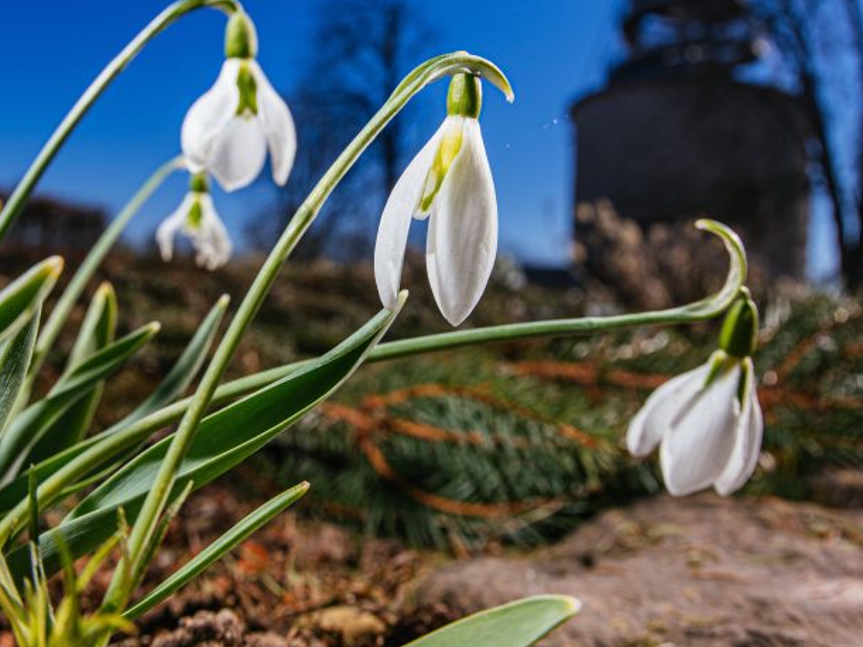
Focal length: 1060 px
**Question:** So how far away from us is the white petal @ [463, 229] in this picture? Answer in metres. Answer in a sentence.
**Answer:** From the lens, the white petal @ [463, 229] is about 0.130 m away.

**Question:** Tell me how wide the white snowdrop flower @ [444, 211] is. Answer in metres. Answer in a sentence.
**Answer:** A gripper closing on the white snowdrop flower @ [444, 211] needs an opening of about 0.014 m.

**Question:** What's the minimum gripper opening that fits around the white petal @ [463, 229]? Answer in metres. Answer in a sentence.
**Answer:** Width-wise, the white petal @ [463, 229] comes in at 0.008 m.

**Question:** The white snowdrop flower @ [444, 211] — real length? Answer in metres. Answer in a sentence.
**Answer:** Judging from the image, the white snowdrop flower @ [444, 211] is about 0.030 m long.

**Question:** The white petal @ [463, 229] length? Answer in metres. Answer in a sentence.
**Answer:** The span of the white petal @ [463, 229] along its longest direction is 0.025 m.

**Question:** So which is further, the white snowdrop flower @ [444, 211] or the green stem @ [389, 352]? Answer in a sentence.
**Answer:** Measured from the camera, the farther of the white snowdrop flower @ [444, 211] and the green stem @ [389, 352] is the green stem.

